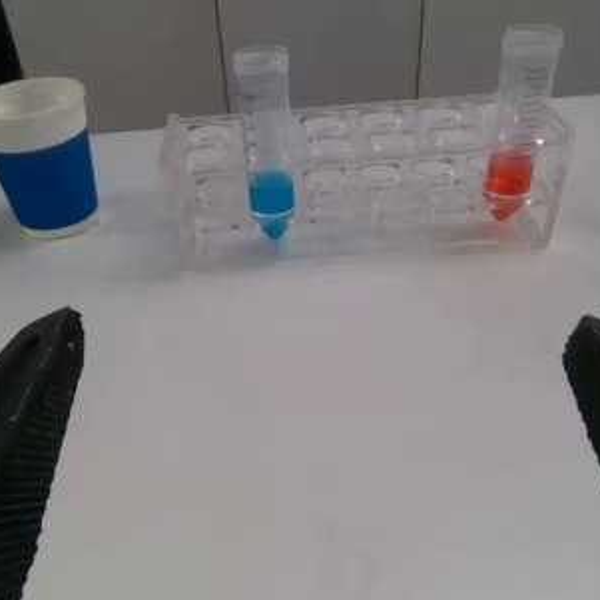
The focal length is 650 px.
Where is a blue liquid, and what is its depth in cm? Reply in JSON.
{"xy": [272, 200], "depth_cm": 39.5}
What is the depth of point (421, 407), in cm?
31.1
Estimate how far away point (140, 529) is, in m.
0.271
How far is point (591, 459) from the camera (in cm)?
28.0
